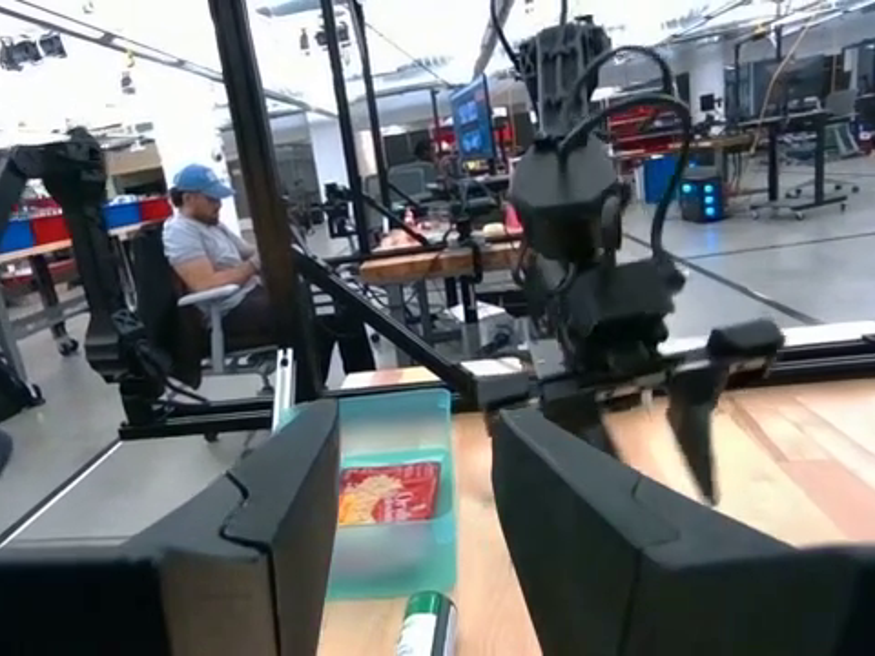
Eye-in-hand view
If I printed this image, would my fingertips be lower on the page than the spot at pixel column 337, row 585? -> no
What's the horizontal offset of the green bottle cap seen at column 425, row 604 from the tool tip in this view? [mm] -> right: 31
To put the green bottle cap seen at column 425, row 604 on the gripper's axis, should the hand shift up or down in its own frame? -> down
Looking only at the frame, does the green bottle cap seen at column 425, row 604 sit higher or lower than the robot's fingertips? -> lower
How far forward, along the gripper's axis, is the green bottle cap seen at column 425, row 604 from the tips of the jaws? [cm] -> 21.6
